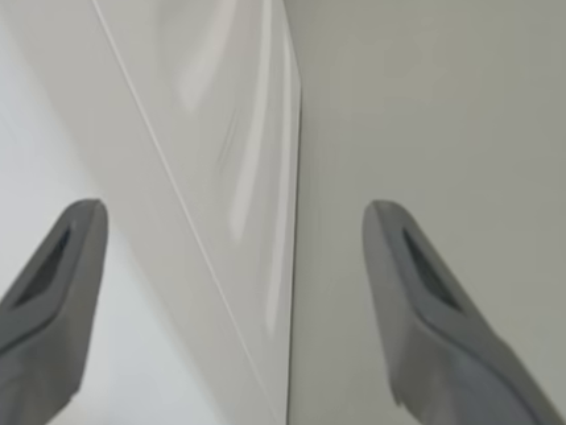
Q: Tell me the distance from the camera to pixel (375,178).
[A] 58.4 centimetres
[B] 14.3 centimetres
[C] 28.9 centimetres
A: A
Q: Depth estimate for pixel (536,345), please.
[A] 46.0 centimetres
[B] 21.1 centimetres
A: A
Q: Are the camera and pixel (315,17) separated by more than 100 centimetres?
[A] No
[B] Yes
A: A
Q: I'd like to know the distance between pixel (315,17) and pixel (271,40).
[A] 13.3 centimetres
[B] 19.2 centimetres
[C] 27.8 centimetres
A: C
Q: In the actual world, pixel (536,345) is how far from pixel (375,178)?
[A] 18.9 centimetres
[B] 65.9 centimetres
[C] 35.3 centimetres
A: A
